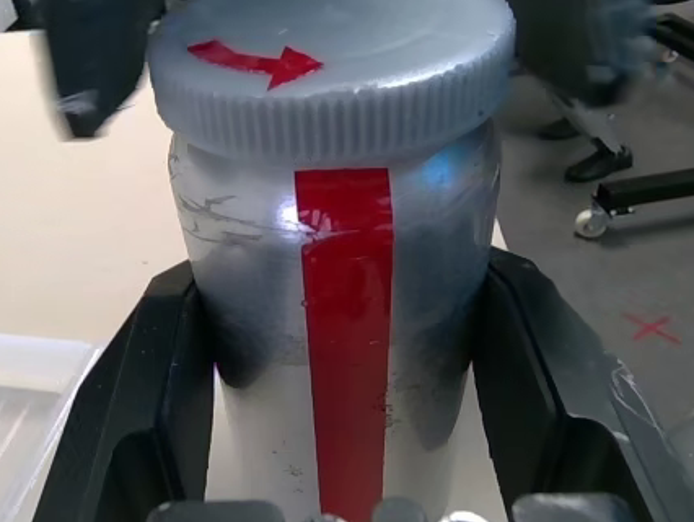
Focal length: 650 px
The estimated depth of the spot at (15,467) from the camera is 25 cm.
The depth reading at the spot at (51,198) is 41 cm.
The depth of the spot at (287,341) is 9 cm.
